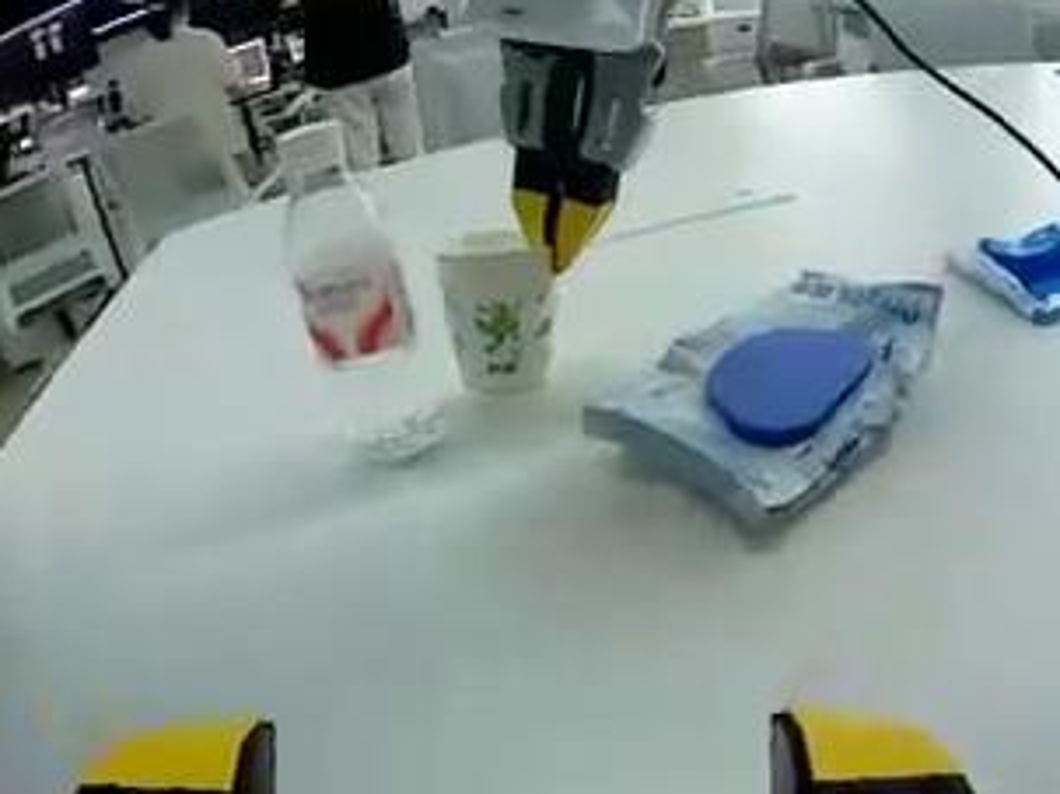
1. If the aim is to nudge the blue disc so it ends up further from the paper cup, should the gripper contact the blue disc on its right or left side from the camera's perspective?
left
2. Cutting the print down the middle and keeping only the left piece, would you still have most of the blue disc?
no
